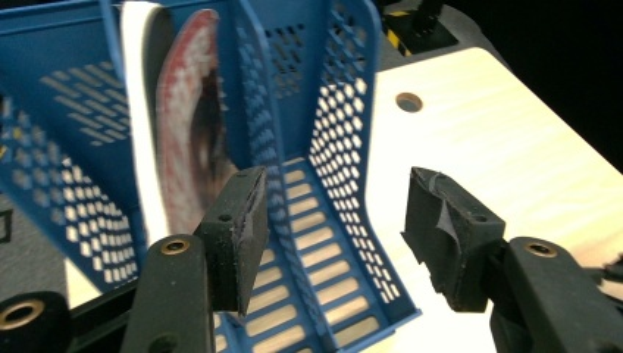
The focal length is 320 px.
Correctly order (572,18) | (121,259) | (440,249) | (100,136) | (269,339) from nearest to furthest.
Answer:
(440,249) → (100,136) → (121,259) → (269,339) → (572,18)

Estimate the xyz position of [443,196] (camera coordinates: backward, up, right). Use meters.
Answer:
(-0.087, -0.005, 0.036)

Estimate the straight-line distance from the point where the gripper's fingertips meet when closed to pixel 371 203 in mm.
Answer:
350

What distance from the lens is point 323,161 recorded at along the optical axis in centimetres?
41.7

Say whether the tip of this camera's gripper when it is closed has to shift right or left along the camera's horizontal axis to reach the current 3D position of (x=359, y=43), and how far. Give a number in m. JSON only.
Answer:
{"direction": "right", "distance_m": 0.029}

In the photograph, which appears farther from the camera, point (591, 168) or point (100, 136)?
point (591, 168)

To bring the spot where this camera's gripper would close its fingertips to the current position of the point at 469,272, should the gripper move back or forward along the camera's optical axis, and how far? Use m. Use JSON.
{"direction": "back", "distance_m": 0.036}

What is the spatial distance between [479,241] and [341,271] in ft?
1.12

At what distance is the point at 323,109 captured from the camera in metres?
0.36

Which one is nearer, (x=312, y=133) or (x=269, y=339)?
(x=269, y=339)

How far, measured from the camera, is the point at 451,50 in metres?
1.53

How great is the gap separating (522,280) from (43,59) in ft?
0.99

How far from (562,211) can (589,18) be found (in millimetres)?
965

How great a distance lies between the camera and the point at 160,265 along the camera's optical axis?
64 millimetres

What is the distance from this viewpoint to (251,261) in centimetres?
8.5

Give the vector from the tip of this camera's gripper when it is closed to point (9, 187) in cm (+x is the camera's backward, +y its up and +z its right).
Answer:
(-7.3, 0.1, -18.7)

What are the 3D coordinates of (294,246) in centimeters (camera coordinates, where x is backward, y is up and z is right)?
(-32.5, -7.1, -1.7)

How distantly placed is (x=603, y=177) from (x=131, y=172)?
2.284 ft

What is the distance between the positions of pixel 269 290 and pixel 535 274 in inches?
13.81

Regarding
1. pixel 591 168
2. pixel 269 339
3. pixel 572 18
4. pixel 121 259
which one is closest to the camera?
pixel 121 259

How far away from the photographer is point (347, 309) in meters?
0.38

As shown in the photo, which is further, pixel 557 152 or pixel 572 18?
pixel 572 18

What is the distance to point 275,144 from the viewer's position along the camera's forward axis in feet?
0.85

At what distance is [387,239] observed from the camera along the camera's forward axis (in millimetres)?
427

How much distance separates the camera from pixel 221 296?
0.08 m

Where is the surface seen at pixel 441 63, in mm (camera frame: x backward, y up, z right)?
(-639, 227, 262)

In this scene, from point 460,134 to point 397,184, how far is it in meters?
0.16
